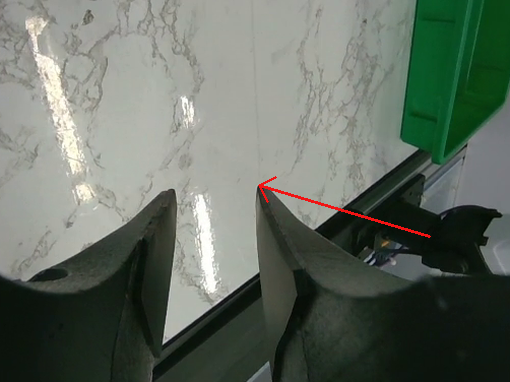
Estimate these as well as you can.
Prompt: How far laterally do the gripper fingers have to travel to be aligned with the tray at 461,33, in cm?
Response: right 27.0

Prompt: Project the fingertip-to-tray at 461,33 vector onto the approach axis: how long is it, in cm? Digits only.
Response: 29.1

